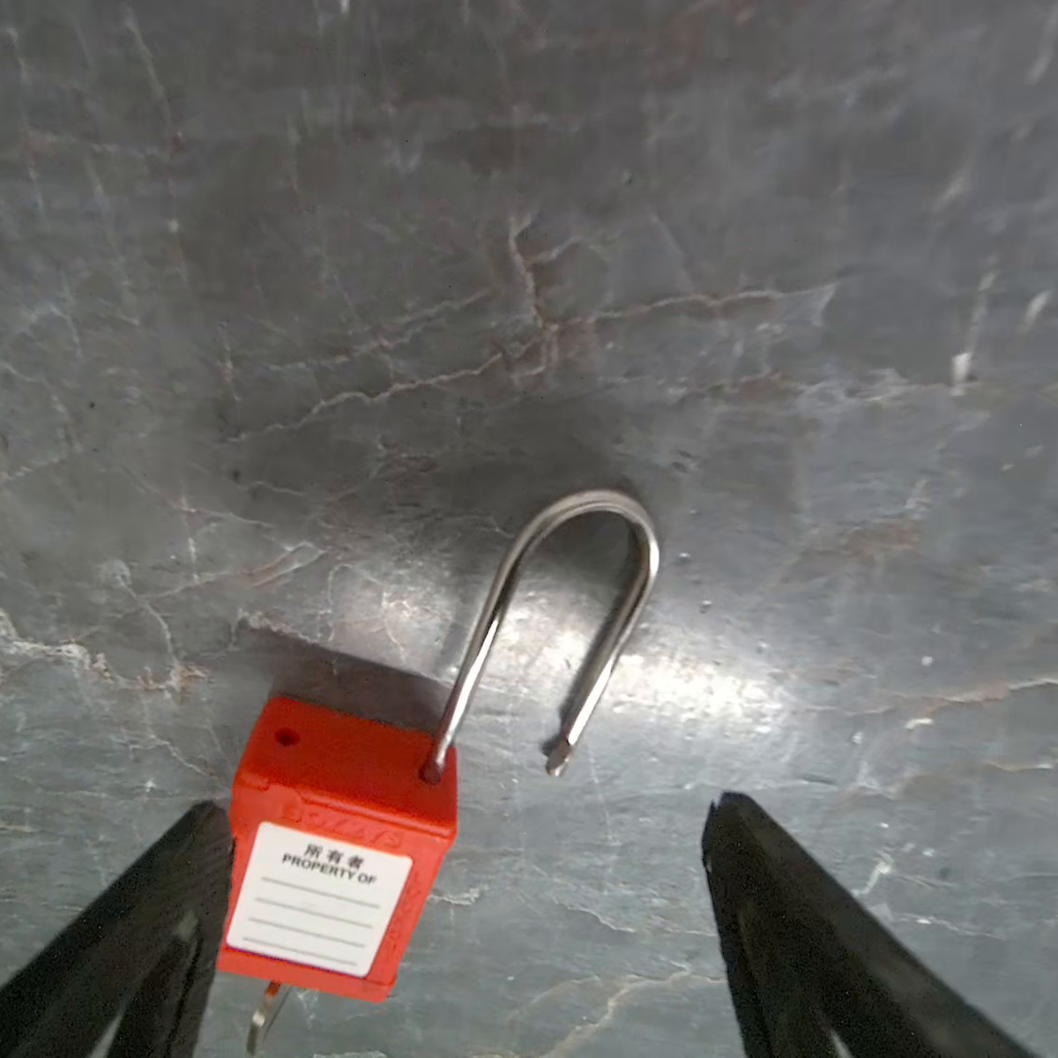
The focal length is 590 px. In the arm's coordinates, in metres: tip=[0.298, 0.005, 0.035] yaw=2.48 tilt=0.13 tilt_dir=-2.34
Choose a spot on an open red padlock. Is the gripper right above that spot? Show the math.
Open red padlock: pixel (339, 880)
Spot straight below the gripper: (461, 770)
Offset right in the picture ≈ -0.023 m
Offset up in the picture ≈ -0.015 m
Picture right, in the arm's axes = (cos(yaw), sin(yaw)) = (cos(2.48), sin(2.48)) = (-0.789, 0.614)
Picture up, in the arm's axes = (-sin(yaw), cos(yaw)) = (-0.614, -0.789)
Move = offset right * picture right + offset up * picture up = -0.023 * (-0.789, 0.614) + (-0.015) * (-0.614, -0.789) = (0.027, -0.002) m
Target = tip + move = (0.298, 0.005) + (0.027, -0.002) = (0.325, 0.003) m
Length of the move = sqrt(0.027^2 + (-0.002)^2) = 0.027 m
Lined up (within 0.02 m)? 0.027 >= 0.02, so no
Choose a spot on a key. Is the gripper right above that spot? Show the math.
Key: pixel (265, 1012)
Spot straight below the gripper: (461, 770)
Offset right in the picture ≈ -0.050 m
Offset up in the picture ≈ -0.081 m
Picture right, in the arm's axes = (cos(yaw), sin(yaw)) = (cos(2.48), sin(2.48)) = (-0.789, 0.614)
Picture up, in the arm's axes = (-sin(yaw), cos(yaw)) = (-0.614, -0.789)
Move = offset right * picture right + offset up * picture up = -0.050 * (-0.789, 0.614) + (-0.081) * (-0.614, -0.789) = (0.089, 0.033) m
Target = tip + move = (0.298, 0.005) + (0.089, 0.033) = (0.387, 0.038) m
Length of the move = sqrt(0.089^2 + 0.033^2) = 0.095 m
Lined up (within 0.02 m)? 0.095 >= 0.02, so no
